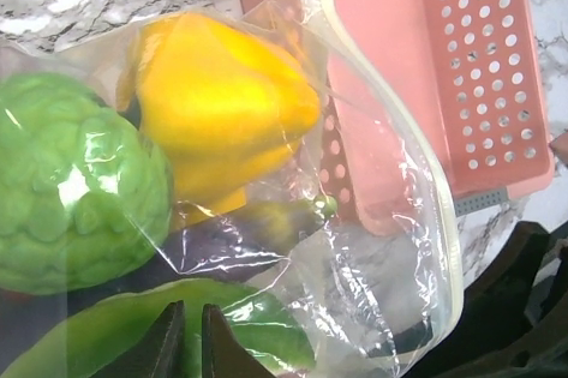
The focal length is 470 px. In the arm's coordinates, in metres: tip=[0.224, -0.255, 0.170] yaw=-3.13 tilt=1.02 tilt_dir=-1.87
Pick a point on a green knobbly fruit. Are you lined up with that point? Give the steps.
Green knobbly fruit: pixel (55, 191)
Where the gripper would land, going straight down: (193, 313)
Error right in the picture ≈ -0.043 m
Error up in the picture ≈ 0.036 m
Picture right, in the arm's axes = (cos(yaw), sin(yaw)) = (cos(-3.13), sin(-3.13)) = (-1.000, -0.012)
Picture up, in the arm's axes = (-sin(yaw), cos(yaw)) = (0.012, -1.000)
Move = error right × picture right + error up × picture up = -0.043 × (-1.000, -0.012) + 0.036 × (0.012, -1.000) = (0.043, -0.035) m
Goal = tip + move = (0.224, -0.255) + (0.043, -0.035) = (0.267, -0.290) m
Distance to move = √(0.043² + (-0.035)²) = 0.055 m
Lined up (within 0.02 m)? 0.055 ≥ 0.02, so no
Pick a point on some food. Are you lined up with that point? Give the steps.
Food: pixel (84, 343)
Where the gripper would land, going straight down: (193, 313)
Error right in the picture ≈ -0.032 m
Error up in the picture ≈ -0.009 m
Picture right, in the arm's axes = (cos(yaw), sin(yaw)) = (cos(-3.13), sin(-3.13)) = (-1.000, -0.012)
Picture up, in the arm's axes = (-sin(yaw), cos(yaw)) = (0.012, -1.000)
Move = error right × picture right + error up × picture up = -0.032 × (-1.000, -0.012) + (-0.009) × (0.012, -1.000) = (0.032, 0.009) m
Goal = tip + move = (0.224, -0.255) + (0.032, 0.009) = (0.256, -0.246) m
Distance to move = √(0.032² + 0.009²) = 0.033 m
Lined up (within 0.02 m)? 0.033 ≥ 0.02, so no
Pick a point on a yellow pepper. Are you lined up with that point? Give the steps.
Yellow pepper: pixel (228, 103)
Where the gripper would land, going straight down: (193, 313)
Error right in the picture ≈ 0.017 m
Error up in the picture ≈ 0.074 m
Picture right, in the arm's axes = (cos(yaw), sin(yaw)) = (cos(-3.13), sin(-3.13)) = (-1.000, -0.012)
Picture up, in the arm's axes = (-sin(yaw), cos(yaw)) = (0.012, -1.000)
Move = error right × picture right + error up × picture up = 0.017 × (-1.000, -0.012) + 0.074 × (0.012, -1.000) = (-0.016, -0.074) m
Goal = tip + move = (0.224, -0.255) + (-0.016, -0.074) = (0.208, -0.329) m
Distance to move = √((-0.016)² + (-0.074)²) = 0.076 m
Lined up (within 0.02 m)? 0.076 ≥ 0.02, so no
